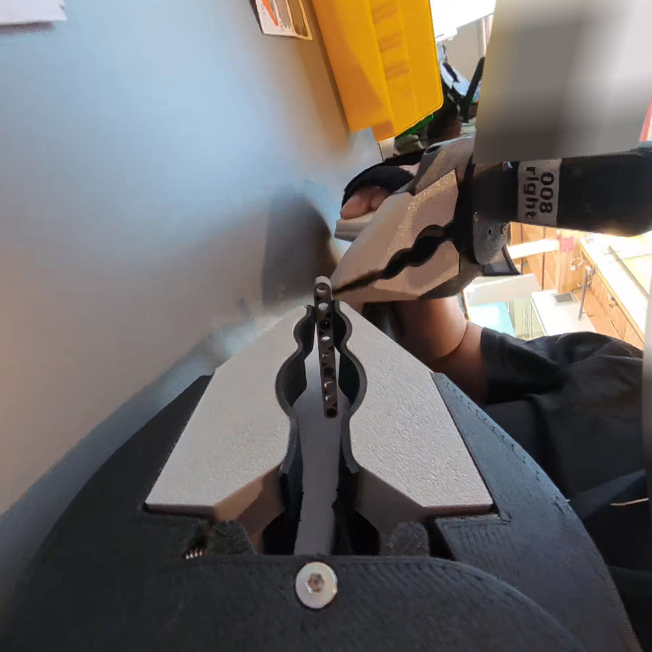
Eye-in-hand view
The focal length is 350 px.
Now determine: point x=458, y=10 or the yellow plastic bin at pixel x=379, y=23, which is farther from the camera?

Point x=458, y=10.

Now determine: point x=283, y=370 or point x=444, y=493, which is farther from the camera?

Point x=283, y=370.

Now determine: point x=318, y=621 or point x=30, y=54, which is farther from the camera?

Point x=30, y=54.

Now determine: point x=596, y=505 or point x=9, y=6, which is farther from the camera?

Point x=596, y=505.

